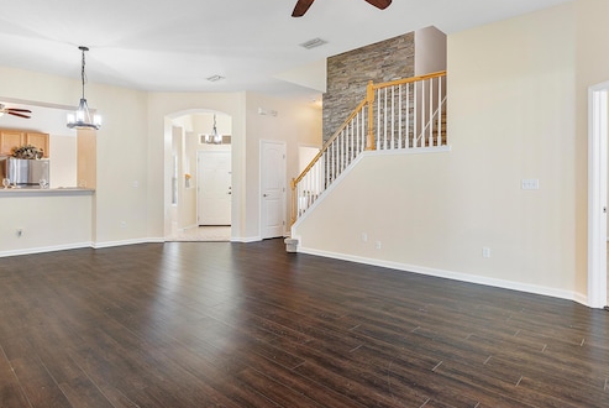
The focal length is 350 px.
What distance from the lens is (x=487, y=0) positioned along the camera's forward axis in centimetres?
362

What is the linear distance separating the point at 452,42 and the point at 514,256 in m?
2.76

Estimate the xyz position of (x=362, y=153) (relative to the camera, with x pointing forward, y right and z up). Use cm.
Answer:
(549, 90, 79)

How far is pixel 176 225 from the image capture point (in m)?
10.1

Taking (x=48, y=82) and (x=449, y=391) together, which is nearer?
(x=449, y=391)

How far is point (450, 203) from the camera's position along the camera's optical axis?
460 cm

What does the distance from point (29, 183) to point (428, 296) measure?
326 inches

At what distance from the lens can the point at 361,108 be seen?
18.8 feet

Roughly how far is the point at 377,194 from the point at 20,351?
4335mm

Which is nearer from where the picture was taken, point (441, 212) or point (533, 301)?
point (533, 301)

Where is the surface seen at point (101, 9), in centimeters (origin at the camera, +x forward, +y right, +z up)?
(375, -220, 211)

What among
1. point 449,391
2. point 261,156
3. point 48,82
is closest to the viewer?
point 449,391

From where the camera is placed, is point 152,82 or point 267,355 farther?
point 152,82

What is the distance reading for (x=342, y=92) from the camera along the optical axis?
24.7ft

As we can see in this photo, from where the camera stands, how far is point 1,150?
27.3ft

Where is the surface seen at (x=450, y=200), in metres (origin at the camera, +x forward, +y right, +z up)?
(4.60, 1.89, 0.05)

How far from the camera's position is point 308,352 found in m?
2.62

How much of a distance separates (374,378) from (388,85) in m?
4.19

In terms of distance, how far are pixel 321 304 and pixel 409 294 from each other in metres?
1.04

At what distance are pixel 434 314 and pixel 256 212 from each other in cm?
504

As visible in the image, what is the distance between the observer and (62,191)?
652 centimetres

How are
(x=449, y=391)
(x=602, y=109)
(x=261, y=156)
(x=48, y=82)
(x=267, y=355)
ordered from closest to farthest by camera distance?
(x=449, y=391) → (x=267, y=355) → (x=602, y=109) → (x=48, y=82) → (x=261, y=156)

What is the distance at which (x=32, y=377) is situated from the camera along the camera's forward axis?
7.54 feet
